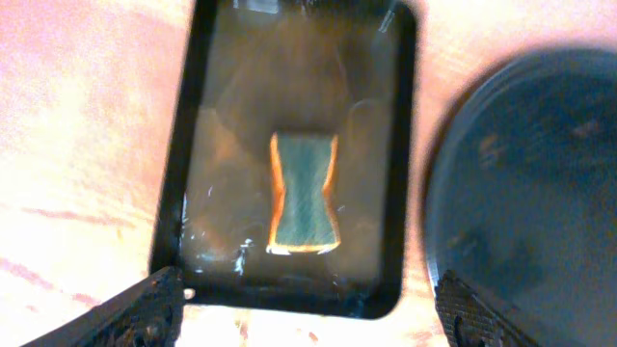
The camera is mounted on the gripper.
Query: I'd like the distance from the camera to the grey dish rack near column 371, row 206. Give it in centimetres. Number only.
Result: Not found
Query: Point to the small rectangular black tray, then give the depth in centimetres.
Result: column 395, row 155, 27.9 centimetres
